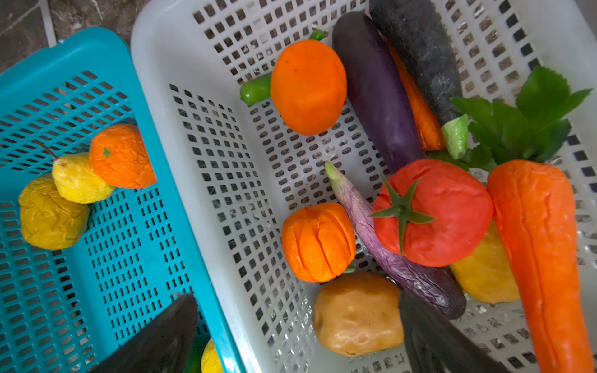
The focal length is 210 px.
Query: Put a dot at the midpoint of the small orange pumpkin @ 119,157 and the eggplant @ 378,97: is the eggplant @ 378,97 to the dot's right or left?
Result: right
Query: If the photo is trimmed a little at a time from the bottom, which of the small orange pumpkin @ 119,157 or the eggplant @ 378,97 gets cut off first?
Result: the small orange pumpkin
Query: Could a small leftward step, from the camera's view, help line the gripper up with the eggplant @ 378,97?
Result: no
